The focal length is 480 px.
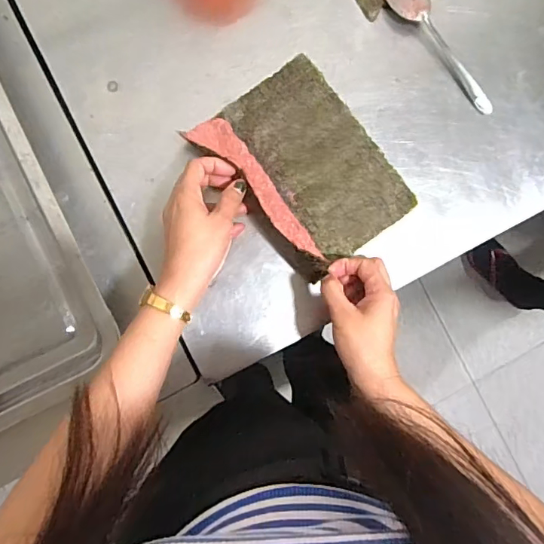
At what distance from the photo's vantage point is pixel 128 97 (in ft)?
1.588

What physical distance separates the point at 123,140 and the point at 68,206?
8.6 cm

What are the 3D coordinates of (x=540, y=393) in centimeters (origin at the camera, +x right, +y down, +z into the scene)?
(72.9, 32.1, 134.2)

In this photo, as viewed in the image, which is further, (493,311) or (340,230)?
(493,311)

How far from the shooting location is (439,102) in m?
0.501

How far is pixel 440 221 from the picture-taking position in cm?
50.1

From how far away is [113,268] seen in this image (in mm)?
481

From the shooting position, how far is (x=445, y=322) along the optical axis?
131.8cm

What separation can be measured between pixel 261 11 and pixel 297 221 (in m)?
0.236

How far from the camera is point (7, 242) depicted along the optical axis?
0.484 m

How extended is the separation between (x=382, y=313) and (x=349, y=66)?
267mm

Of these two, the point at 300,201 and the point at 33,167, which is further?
the point at 300,201

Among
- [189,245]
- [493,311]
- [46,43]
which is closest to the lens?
[189,245]

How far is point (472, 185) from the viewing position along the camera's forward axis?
0.510 metres

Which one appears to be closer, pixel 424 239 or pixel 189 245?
pixel 189 245

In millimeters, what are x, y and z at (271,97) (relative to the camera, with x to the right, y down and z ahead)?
(0, -185, 491)

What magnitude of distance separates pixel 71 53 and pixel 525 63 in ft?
1.584

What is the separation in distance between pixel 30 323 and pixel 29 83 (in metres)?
0.244

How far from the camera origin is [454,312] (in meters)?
1.318

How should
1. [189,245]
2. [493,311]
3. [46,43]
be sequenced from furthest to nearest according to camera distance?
[493,311], [46,43], [189,245]

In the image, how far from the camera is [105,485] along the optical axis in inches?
12.76

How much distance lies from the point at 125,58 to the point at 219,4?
11.9 cm

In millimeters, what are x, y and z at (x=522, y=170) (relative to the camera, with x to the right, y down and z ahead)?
(270, -112, 513)
